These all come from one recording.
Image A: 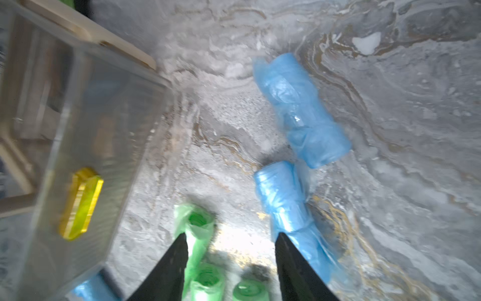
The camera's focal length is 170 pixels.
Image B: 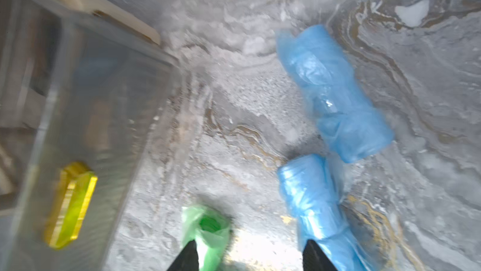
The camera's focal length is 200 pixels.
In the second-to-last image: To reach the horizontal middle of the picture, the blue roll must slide left.
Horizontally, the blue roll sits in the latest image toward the right.
